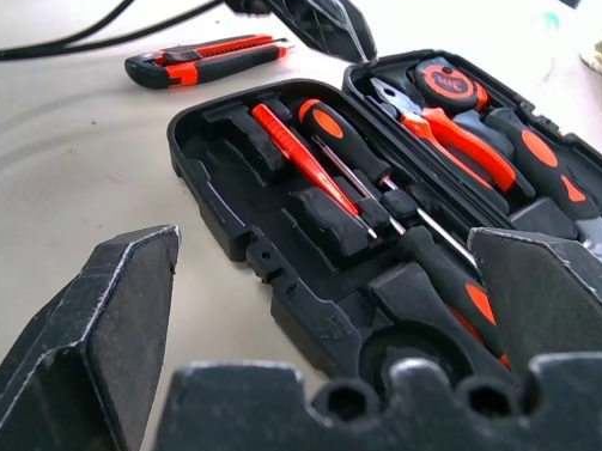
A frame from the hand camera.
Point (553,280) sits 7 centimeters from the camera.
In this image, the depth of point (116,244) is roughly 8 centimeters.
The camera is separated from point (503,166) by 33 centimeters.
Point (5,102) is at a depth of 31 centimeters.
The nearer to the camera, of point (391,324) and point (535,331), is point (535,331).
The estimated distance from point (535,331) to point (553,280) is 1 centimeter.
